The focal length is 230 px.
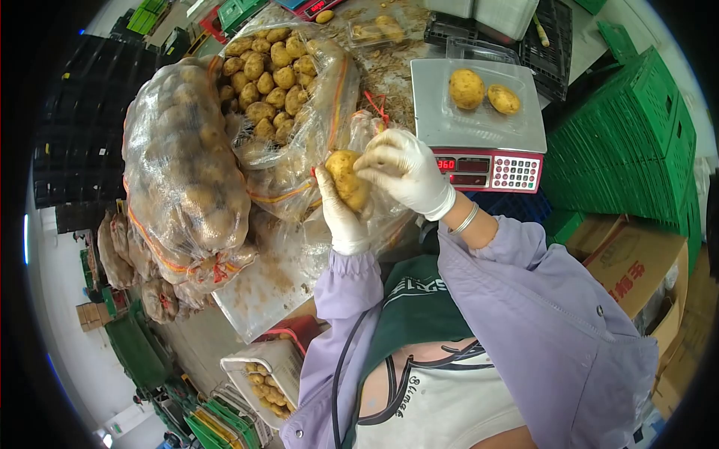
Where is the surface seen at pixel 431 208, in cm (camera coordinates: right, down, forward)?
(6.6, -2.3, 27.2)

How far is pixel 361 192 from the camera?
285 millimetres

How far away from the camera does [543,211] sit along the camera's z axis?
1.09 m

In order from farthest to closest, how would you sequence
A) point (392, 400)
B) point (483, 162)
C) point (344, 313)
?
point (483, 162)
point (344, 313)
point (392, 400)

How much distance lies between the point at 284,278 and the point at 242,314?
0.30 m

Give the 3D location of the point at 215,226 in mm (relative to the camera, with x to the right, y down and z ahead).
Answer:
(-290, -3, 342)

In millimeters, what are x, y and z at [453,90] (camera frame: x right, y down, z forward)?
(148, -262, 365)

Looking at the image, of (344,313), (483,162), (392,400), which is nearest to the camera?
(392,400)

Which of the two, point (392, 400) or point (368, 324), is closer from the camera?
point (392, 400)

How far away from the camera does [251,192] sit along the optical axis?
0.51 meters

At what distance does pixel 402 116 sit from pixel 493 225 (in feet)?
1.24

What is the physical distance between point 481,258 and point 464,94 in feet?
0.99

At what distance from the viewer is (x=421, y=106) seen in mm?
424

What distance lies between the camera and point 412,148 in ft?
0.77

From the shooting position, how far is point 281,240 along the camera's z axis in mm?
645

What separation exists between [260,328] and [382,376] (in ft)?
2.31

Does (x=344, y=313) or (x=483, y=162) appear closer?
(x=344, y=313)

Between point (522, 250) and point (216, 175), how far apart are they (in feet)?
1.76

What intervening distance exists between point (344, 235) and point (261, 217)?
487 millimetres

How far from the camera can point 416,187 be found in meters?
0.25

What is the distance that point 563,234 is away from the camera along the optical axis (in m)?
0.82

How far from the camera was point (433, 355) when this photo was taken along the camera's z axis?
0.684 feet
